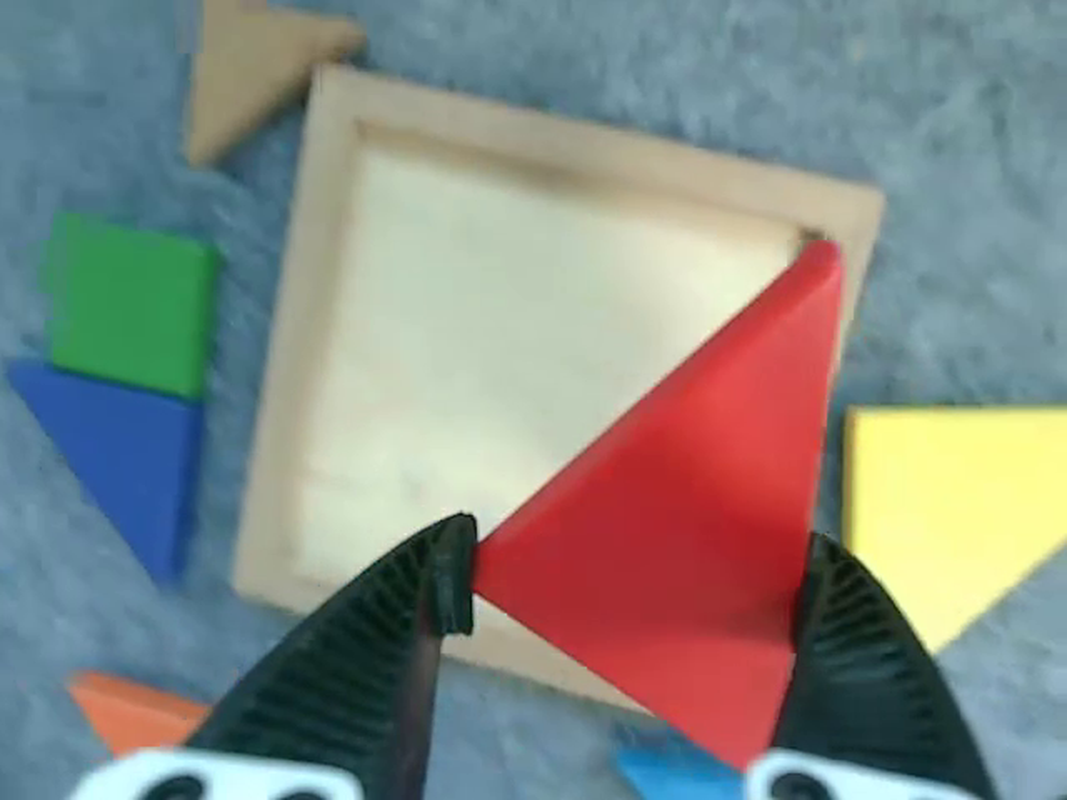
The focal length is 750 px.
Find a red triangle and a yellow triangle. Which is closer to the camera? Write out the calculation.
Red triangle: at (701, 517), depth ≈ 10.6 cm
Yellow triangle: at (934, 500), depth ≈ 15.8 cm
Depths: 10.6 < 15.8
Closer: red triangle
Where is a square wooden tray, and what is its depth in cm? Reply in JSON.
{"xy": [584, 142], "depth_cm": 15.9}
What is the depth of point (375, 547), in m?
0.181
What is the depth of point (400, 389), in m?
0.174
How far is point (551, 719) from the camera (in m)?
0.183
